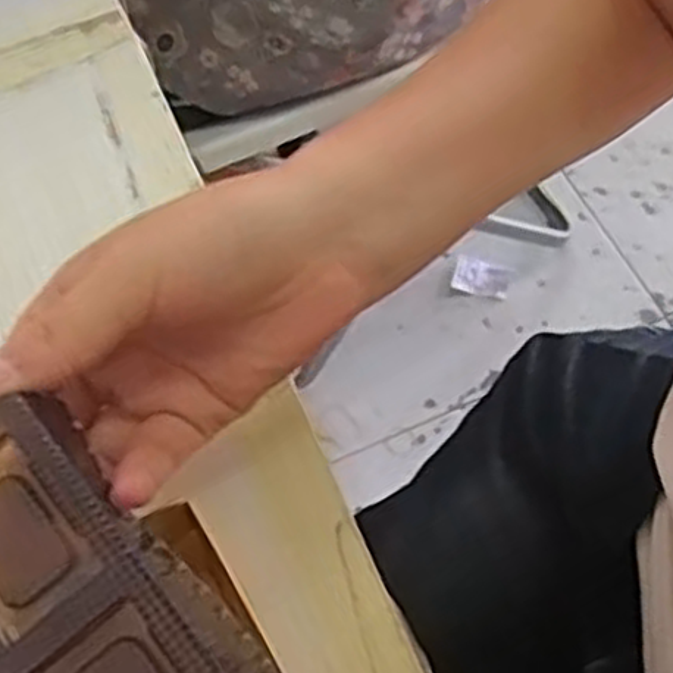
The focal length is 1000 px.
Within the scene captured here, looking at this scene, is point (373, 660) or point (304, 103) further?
point (304, 103)

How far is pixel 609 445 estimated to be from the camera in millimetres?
485

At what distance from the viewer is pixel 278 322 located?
0.962ft

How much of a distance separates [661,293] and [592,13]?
0.884 m

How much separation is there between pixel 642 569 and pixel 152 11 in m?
0.557

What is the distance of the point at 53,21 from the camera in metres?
0.457

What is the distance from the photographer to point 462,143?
0.326 m

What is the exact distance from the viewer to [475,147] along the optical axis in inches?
12.92

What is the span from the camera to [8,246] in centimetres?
39.0

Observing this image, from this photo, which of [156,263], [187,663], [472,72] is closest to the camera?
[187,663]

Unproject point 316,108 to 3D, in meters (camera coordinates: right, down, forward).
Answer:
(-0.016, -0.188, 0.832)

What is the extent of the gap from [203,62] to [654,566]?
1.738 ft

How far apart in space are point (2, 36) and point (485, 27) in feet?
0.729

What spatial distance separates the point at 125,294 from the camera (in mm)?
271

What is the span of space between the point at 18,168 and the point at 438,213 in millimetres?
189

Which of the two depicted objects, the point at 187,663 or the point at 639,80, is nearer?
the point at 187,663

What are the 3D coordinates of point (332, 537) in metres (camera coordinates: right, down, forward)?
(-0.001, 0.063, 0.317)

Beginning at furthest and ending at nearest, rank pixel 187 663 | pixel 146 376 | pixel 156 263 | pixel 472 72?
pixel 472 72 → pixel 146 376 → pixel 156 263 → pixel 187 663

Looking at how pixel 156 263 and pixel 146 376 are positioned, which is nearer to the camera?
pixel 156 263

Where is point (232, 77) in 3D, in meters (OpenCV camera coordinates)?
(-0.080, -0.202, 0.792)

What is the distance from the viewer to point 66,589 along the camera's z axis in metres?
0.255

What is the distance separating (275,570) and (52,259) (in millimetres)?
148

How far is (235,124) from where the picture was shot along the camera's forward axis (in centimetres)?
81.3
